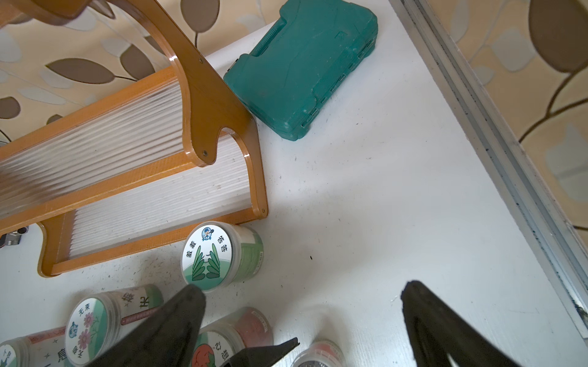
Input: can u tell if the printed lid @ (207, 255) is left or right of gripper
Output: Left
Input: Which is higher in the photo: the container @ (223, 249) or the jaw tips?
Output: The container @ (223, 249)
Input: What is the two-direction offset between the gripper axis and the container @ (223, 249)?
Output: 3.9 inches left; 4.2 inches down
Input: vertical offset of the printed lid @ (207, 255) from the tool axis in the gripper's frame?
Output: 4.6 inches down
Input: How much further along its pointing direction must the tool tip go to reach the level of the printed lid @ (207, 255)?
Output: 5.4 inches
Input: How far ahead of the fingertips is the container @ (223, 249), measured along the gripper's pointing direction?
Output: 5.4 inches
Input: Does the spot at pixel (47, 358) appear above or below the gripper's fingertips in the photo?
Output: Below
